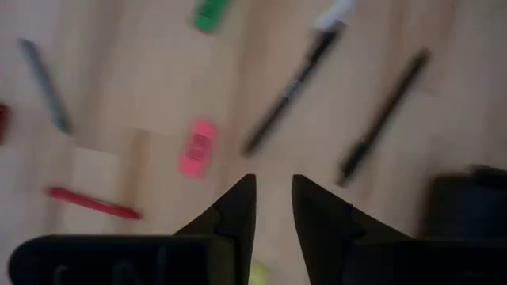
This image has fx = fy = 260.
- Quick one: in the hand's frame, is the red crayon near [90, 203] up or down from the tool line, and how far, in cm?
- 7.1 centimetres down
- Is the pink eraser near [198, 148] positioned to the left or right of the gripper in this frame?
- Left
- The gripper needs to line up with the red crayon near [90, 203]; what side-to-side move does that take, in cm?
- 15.7 centimetres left
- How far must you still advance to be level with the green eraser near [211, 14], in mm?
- 151 millimetres
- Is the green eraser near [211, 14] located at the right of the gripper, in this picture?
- No
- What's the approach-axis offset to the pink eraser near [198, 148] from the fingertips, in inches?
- 4.5 inches
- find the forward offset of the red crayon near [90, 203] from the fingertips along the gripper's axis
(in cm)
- 9.7 centimetres
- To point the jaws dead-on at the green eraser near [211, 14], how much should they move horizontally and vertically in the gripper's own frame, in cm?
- 4.9 centimetres left, then 8.6 centimetres up
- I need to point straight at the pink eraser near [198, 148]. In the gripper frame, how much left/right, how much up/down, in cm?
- 6.1 centimetres left, then 2.5 centimetres down
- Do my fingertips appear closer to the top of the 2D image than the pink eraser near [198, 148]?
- No
